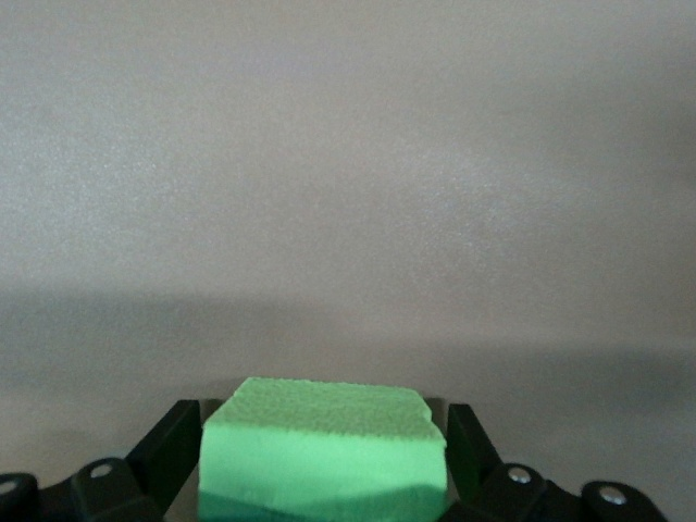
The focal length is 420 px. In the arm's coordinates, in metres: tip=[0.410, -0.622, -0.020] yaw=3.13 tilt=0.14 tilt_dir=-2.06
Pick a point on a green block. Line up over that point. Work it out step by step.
Green block: pixel (324, 446)
Going straight down, the gripper lands at: (324, 425)
Offset right in the image ~ 0.000 m
Offset up in the image ~ 0.014 m (as if seen from straight overhead; perspective puts the point's pixel below the landing spot)
Image right, in the arm's axes = (cos(yaw), sin(yaw)) = (cos(3.13), sin(3.13)) = (-1.000, 0.012)
Image up, in the arm's axes = (-sin(yaw), cos(yaw)) = (-0.012, -1.000)
Move = offset right * image right + offset up * image up = 0.000 * (-1.000, 0.012) + 0.014 * (-0.012, -1.000) = (0.000, -0.014) m
Goal = tip + move = (0.410, -0.622) + (0.000, -0.014) = (0.410, -0.636) m
Length of the move = sqrt(0.000**2 + (-0.014)**2) = 0.014 m
Already lined up (within 0.02 m)? 0.014 < 0.02, so yes
